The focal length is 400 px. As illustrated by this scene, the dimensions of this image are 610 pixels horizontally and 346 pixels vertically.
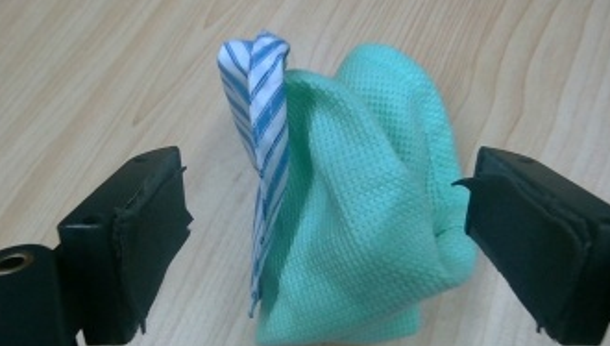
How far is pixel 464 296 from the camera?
181mm

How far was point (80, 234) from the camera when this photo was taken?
68 millimetres

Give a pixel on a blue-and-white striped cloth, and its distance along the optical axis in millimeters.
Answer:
(263, 111), 136 millimeters

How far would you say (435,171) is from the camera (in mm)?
183

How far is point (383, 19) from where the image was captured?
235 millimetres

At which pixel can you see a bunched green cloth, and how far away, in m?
(368, 224), 0.132 m

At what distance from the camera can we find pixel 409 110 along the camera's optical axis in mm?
171

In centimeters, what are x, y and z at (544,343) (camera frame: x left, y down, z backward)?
(-10.2, 7.3, -17.1)

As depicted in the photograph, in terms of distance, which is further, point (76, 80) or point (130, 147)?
point (76, 80)

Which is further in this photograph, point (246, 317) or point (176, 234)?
point (246, 317)

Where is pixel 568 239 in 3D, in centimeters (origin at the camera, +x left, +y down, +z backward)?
(-4.7, 1.2, -7.2)

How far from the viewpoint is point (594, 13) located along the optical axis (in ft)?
0.716

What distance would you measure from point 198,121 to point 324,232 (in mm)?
121

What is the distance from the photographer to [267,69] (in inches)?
5.37

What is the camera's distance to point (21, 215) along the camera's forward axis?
8.91 inches

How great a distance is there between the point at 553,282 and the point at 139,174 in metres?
0.086

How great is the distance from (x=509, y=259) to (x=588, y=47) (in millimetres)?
183

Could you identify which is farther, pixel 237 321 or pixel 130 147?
pixel 130 147

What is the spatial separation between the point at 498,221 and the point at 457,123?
0.413ft
